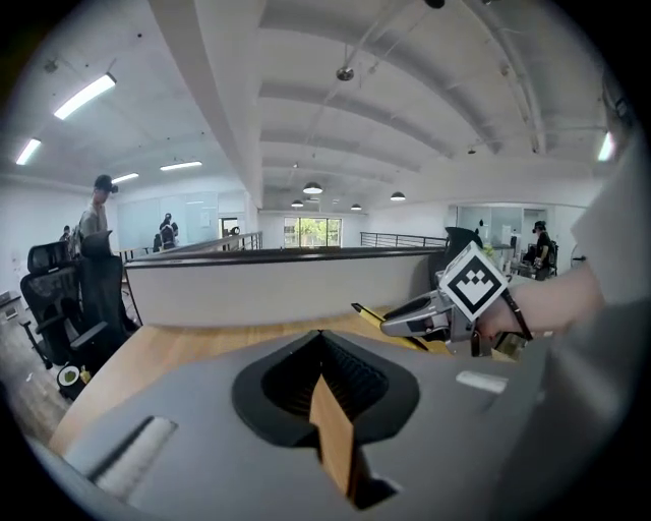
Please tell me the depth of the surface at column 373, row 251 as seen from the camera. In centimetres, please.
71cm, roughly.
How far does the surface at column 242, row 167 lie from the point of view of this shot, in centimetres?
I'd estimate 214cm.
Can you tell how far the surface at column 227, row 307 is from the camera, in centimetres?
The surface at column 227, row 307 sits about 50cm away.
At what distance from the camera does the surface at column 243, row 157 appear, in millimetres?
The camera is 1942mm from the surface at column 243, row 157.
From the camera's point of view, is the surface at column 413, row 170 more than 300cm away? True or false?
True.
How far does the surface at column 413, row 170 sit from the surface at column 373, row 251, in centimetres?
approx 617cm
